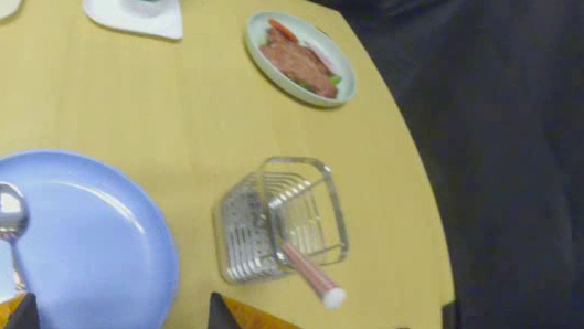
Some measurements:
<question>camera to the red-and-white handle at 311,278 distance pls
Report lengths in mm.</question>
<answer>Close to 215 mm.</answer>
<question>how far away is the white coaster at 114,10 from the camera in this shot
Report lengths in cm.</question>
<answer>I'd say 42.8 cm.</answer>
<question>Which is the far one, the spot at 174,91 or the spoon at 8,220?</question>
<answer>The farther one is the spot at 174,91.</answer>
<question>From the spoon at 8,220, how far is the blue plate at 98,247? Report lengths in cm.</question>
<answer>Approximately 8.4 cm.</answer>
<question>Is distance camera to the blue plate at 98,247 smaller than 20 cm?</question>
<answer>Nope</answer>
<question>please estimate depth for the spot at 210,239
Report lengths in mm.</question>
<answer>It's 347 mm away.</answer>
